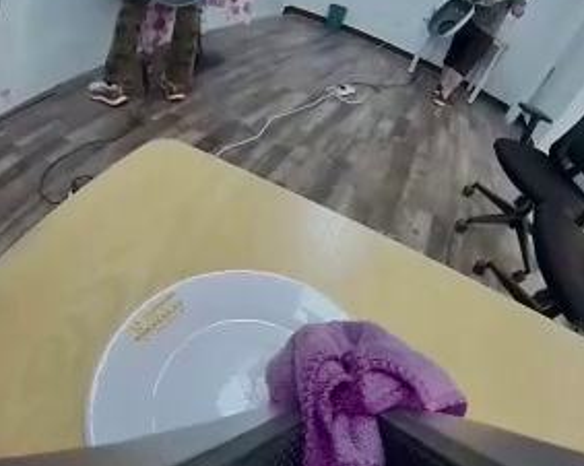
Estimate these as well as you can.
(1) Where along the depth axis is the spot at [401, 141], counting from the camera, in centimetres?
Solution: 195.4 centimetres
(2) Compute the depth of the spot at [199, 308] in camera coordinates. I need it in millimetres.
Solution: 175 millimetres
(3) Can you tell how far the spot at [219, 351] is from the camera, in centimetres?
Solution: 16.4 centimetres
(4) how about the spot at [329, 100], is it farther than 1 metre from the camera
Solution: Yes
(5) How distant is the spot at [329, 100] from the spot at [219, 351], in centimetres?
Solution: 224.2 centimetres
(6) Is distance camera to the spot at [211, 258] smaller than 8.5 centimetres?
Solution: No
